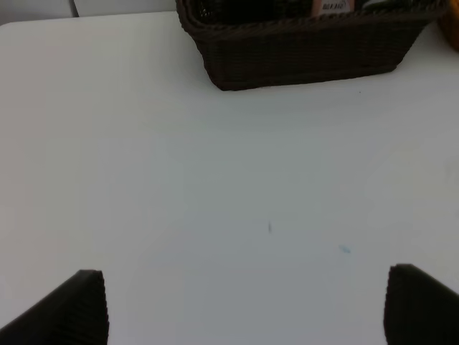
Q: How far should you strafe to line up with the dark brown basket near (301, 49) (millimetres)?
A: Maybe 75 mm to the right.
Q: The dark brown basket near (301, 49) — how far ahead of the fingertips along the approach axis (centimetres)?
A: About 40.3 cm, forward only.
